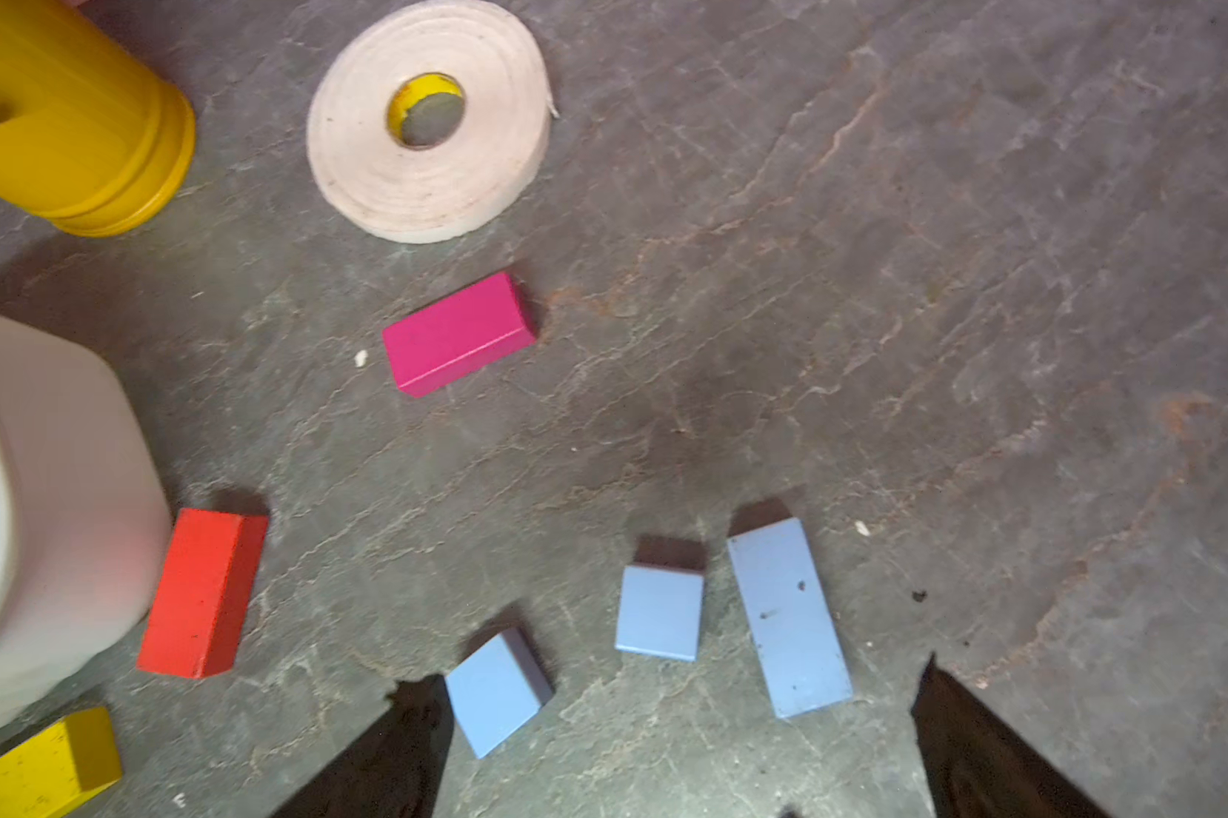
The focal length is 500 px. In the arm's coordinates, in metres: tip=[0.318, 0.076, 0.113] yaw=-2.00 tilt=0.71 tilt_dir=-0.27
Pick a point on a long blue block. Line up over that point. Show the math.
Long blue block: at (789, 616)
Spot straight below the gripper: (716, 629)
Gap right in the picture ≈ 0.027 m
Gap up in the picture ≈ 0.007 m
Picture right, in the arm's axes = (cos(yaw), sin(yaw)) = (cos(-2.00), sin(-2.00)) = (-0.416, -0.909)
Picture up, in the arm's axes = (-sin(yaw), cos(yaw)) = (0.909, -0.416)
Move = gap right · picture right + gap up · picture up = 0.027 · (-0.416, -0.909) + 0.007 · (0.909, -0.416) = (-0.005, -0.027) m
New position = tip + move = (0.318, 0.076) + (-0.005, -0.027) = (0.313, 0.049) m
Length of the move = √((-0.005)² + (-0.027)²) = 0.027 m
Lined up already (within 0.02 m)? 0.027 ≥ 0.02, so no
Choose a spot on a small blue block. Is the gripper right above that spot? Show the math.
Small blue block: at (657, 613)
Spot straight below the gripper: (716, 629)
Gap right in the picture ≈ -0.021 m
Gap up in the picture ≈ 0.007 m
Picture right, in the arm's axes = (cos(yaw), sin(yaw)) = (cos(-2.00), sin(-2.00)) = (-0.416, -0.909)
Picture up, in the arm's axes = (-sin(yaw), cos(yaw)) = (0.909, -0.416)
Move = gap right · picture right + gap up · picture up = -0.021 · (-0.416, -0.909) + 0.007 · (0.909, -0.416) = (0.015, 0.016) m
New position = tip + move = (0.318, 0.076) + (0.015, 0.016) = (0.333, 0.092) m
Length of the move = √(0.015² + 0.016²) = 0.022 m
Lined up (within 0.02 m)? 0.022 ≥ 0.02, so no
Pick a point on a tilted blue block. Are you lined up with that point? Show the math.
Tilted blue block: at (500, 693)
Spot straight below the gripper: (716, 629)
Gap right in the picture ≈ -0.079 m
Gap up in the picture ≈ -0.020 m
Picture right, in the arm's axes = (cos(yaw), sin(yaw)) = (cos(-2.00), sin(-2.00)) = (-0.416, -0.909)
Picture up, in the arm's axes = (-sin(yaw), cos(yaw)) = (0.909, -0.416)
Move = gap right · picture right + gap up · picture up = -0.079 · (-0.416, -0.909) + (-0.020) · (0.909, -0.416) = (0.015, 0.080) m
New position = tip + move = (0.318, 0.076) + (0.015, 0.080) = (0.333, 0.156) m
Length of the move = √(0.015² + 0.080²) = 0.081 m
Lined up (within 0.02 m)? 0.081 ≥ 0.02, so no
